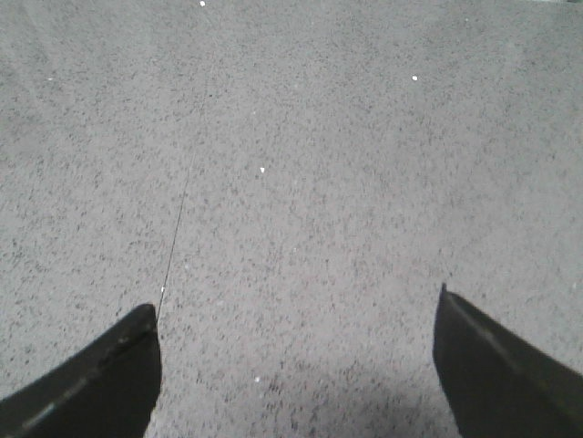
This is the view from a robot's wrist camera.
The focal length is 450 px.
Looking at this photo, what's the depth of the surface at (x=501, y=204)? In meters, please. Answer in JSON.
Answer: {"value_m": 0.388}
The surface at (x=501, y=204) to the surface at (x=220, y=246), how far? In meters, please. Answer in JSON.
Answer: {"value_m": 0.241}
How long would a straight line from the surface at (x=265, y=305) to the surface at (x=76, y=186) be? In meters, please. Answer in JSON.
Answer: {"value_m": 0.191}
What distance is the surface at (x=228, y=234) from the camera at? In meters, please. Answer in JSON.
Answer: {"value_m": 0.358}
what is the distance from camera to the surface at (x=184, y=41) minus the distance to the surface at (x=175, y=117)
In meters, please. Answer in JSON.
Answer: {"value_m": 0.068}
What depth would a depth sensor at the camera report for the surface at (x=76, y=186)? In meters, please. Answer in JSON.
Answer: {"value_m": 0.378}
